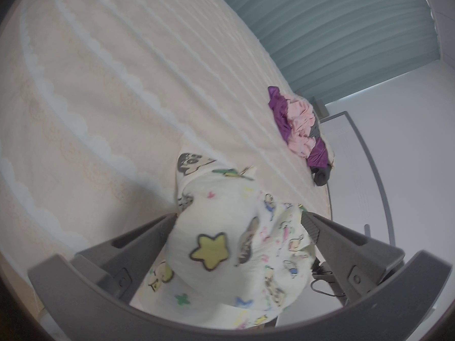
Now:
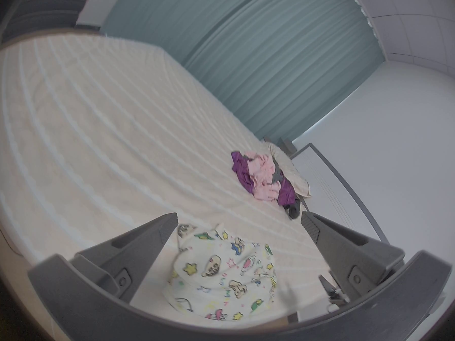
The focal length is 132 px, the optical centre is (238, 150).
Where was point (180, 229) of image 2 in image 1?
[184, 161]
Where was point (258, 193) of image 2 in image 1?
[295, 142]
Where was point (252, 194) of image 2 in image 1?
[286, 142]
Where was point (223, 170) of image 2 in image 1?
[259, 100]
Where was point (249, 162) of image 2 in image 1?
[290, 103]
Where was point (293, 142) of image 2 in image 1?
[326, 105]
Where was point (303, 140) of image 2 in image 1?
[338, 106]
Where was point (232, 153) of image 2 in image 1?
[270, 88]
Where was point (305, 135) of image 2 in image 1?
[342, 102]
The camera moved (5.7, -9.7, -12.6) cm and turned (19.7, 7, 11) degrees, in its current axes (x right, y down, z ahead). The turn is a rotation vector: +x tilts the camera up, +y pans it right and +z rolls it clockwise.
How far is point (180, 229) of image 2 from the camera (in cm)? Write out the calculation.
Match in image 1: (184, 161)
Lens distortion: too large to triangulate
Depth: about 23.9 cm
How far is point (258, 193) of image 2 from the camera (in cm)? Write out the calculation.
Match in image 1: (295, 142)
Lens distortion: small
Corrected for the turn = (295, 142) rotated by (-19.7, -7, -11) degrees = (280, 178)
Disparity in x = 280 - 258 = 22 px
Pixels from centre = 280 - 238 = 42 px
Depth = (focal length * move right - pixels from centre * move ahead) / disparity = (132 * 5.7 - 42 * (-12.6)) / 22 = (752.4 - (-529.2)) / 22 = 1281.6 / 22 = 58.3 cm
